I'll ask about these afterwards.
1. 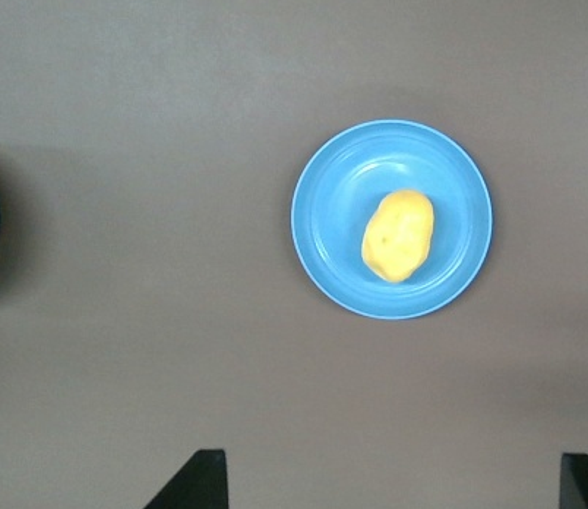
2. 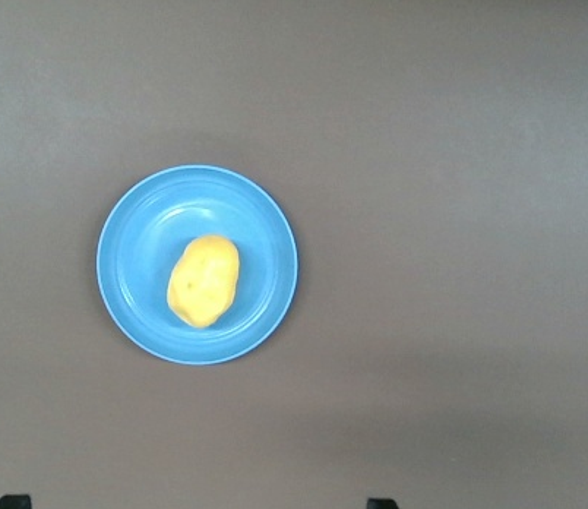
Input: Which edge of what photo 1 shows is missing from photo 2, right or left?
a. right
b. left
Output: b
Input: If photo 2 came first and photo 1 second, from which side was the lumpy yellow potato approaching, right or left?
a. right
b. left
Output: b
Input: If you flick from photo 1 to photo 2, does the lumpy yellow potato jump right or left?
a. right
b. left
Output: b
